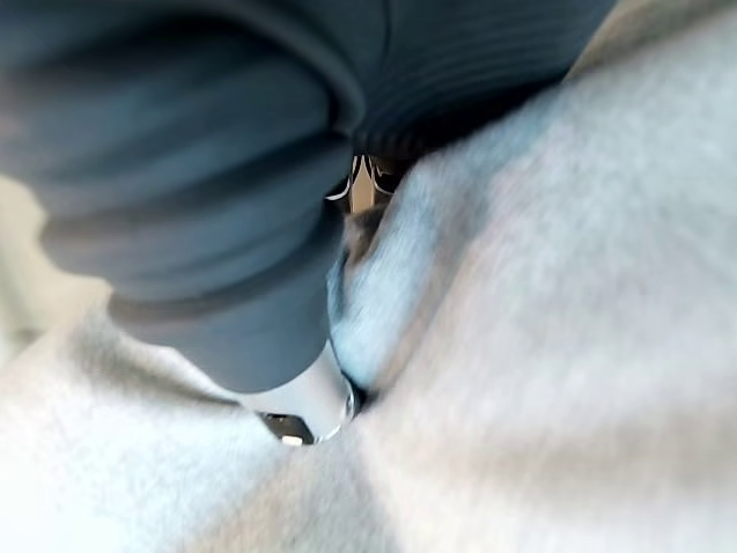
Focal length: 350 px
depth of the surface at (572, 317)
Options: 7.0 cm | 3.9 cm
7.0 cm
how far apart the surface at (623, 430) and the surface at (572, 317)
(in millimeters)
21 mm.
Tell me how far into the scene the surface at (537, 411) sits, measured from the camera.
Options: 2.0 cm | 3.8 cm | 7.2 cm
7.2 cm
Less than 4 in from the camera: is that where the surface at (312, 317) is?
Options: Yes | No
Yes
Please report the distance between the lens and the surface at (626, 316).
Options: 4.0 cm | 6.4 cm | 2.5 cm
6.4 cm
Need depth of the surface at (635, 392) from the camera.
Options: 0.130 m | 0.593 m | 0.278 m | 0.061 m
0.061 m
